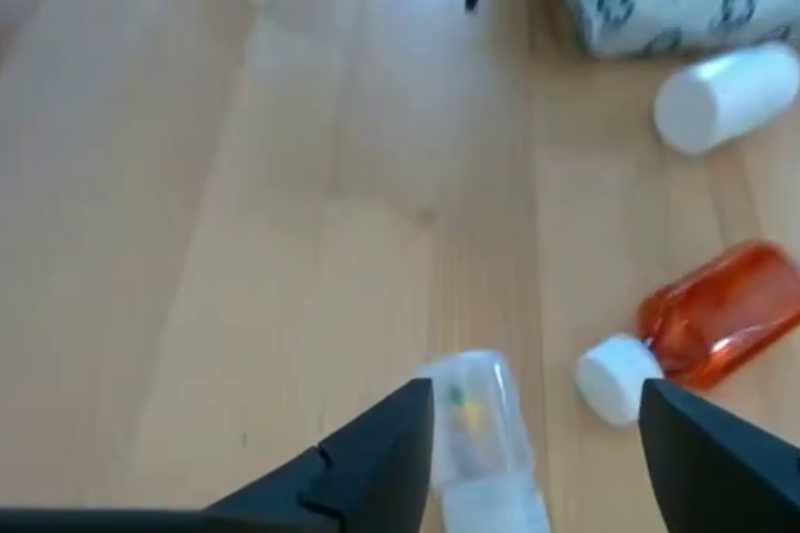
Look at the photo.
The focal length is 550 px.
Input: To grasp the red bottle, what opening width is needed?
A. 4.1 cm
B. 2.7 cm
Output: A
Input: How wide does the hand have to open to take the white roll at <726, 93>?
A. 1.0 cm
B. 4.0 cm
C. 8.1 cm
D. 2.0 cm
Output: B
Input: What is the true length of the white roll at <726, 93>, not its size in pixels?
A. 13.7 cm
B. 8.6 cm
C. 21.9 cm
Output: B
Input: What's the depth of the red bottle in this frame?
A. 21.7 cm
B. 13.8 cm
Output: A
